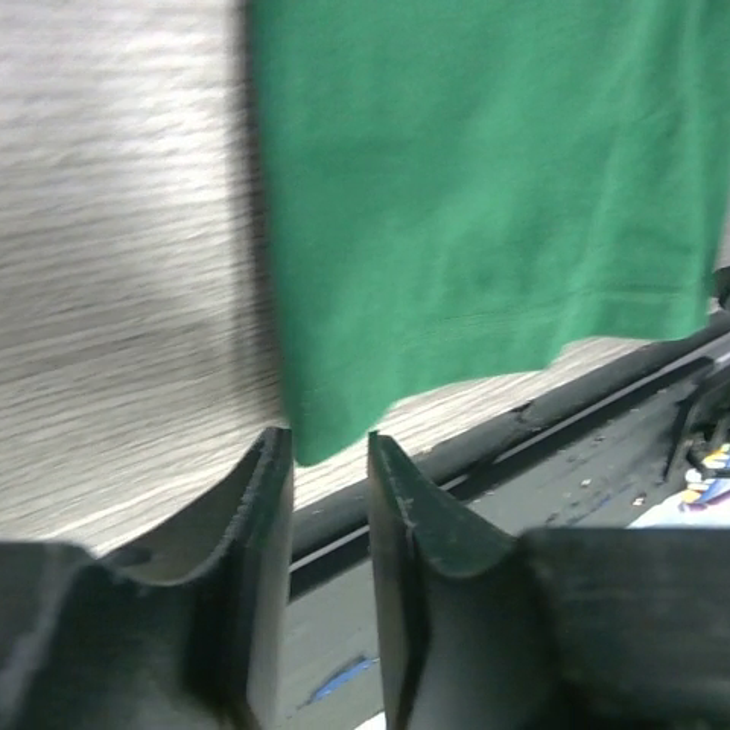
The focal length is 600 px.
Query: need to line the fingers up with the green cloth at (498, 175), which way, left or right?
Result: Right.
Query: Would the gripper still be short of the green cloth after advancing 0.06 metres in the direction it points?
Result: Yes.
